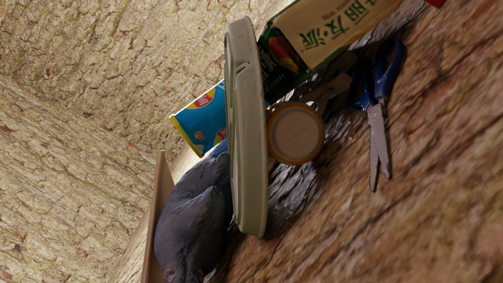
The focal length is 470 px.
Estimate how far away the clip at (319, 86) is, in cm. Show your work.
Edge pixels: (290, 101), (353, 52)
True span ≈ 8.9 cm
Span in the image = √((353 − 290)² + (101 − 52)²) = 80 px
Distance from the camera = focal length × true span / span in the image = 470 × 8.9 / 80 = 52.3 cm
